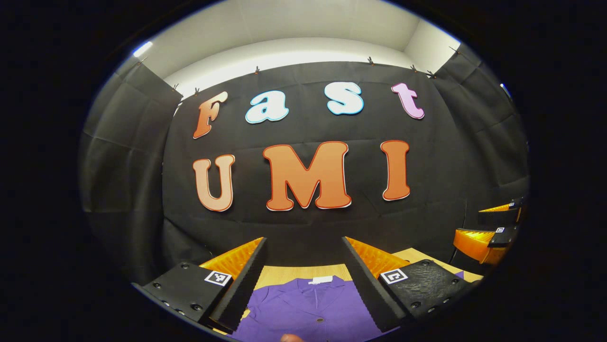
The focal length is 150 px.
Looking through the camera, the point at [247, 239] is about 72.5 cm away.
Weighing the point at [343, 131] against the point at [269, 78] for camera distance, the nearer is the point at [343, 131].
Seen from the camera, of the point at [226, 72] and the point at [366, 186] the further one is the point at [226, 72].
The point at [294, 126] appears at a camera distance of 73.6 cm.
The range from the camera to the point at [305, 234] is 70.6 cm.
